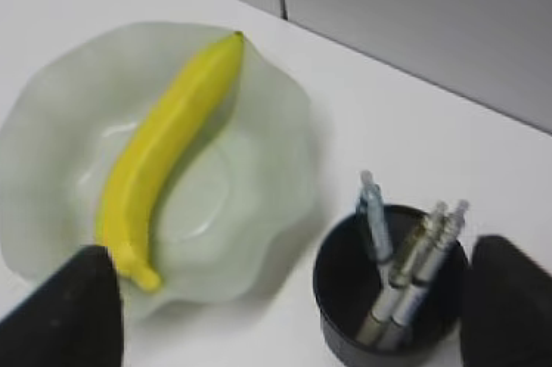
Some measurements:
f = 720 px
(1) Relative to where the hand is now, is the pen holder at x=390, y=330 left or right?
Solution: right
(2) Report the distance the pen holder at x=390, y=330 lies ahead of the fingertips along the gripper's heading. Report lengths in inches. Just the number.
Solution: 9.5
